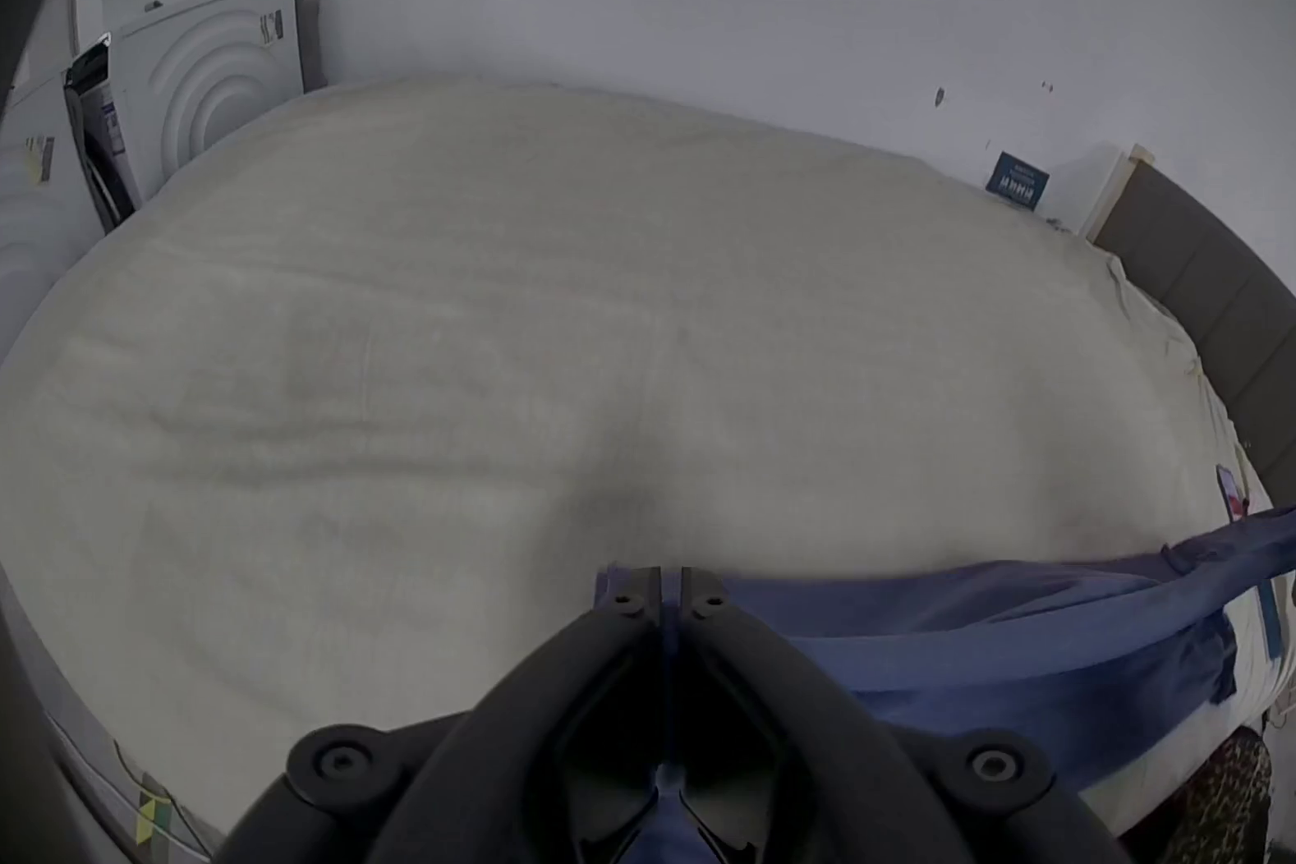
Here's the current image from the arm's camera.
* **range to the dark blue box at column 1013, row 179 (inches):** 36.5
